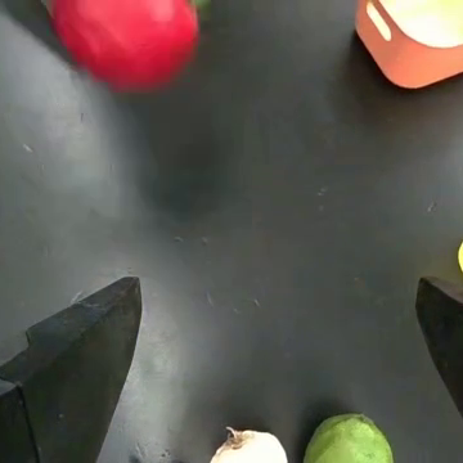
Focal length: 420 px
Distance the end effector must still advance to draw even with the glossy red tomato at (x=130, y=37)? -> Counting only the direction the gripper points, the glossy red tomato at (x=130, y=37) is ahead of the jaw tips by 99 mm.
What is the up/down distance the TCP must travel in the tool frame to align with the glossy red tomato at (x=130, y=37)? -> The gripper's vertical error to the glossy red tomato at (x=130, y=37), expressed in its own frame, is 70 mm up.
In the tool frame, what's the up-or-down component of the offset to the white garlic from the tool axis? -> The end-effector-frame vertical offset from the gripper line to the white garlic comes out to 123 mm down.
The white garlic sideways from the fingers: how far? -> Seen from the wrist camera, the white garlic is offset from the fingertips by 11 mm to the left.
